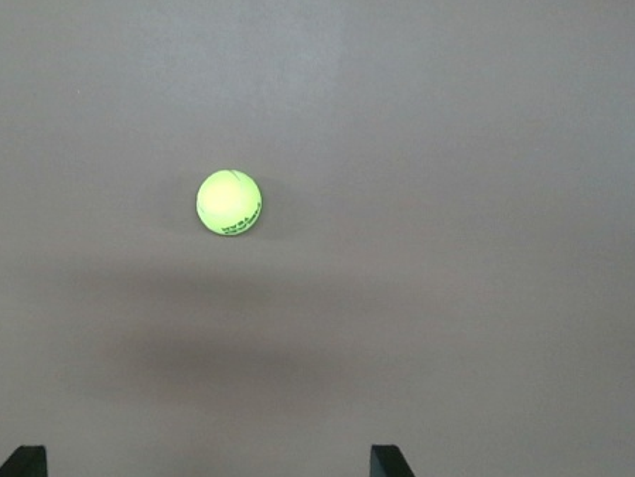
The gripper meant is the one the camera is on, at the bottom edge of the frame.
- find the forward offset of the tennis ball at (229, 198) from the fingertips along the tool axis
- Looks like 15.1 inches.
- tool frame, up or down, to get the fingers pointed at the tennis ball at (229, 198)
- Move the gripper up.
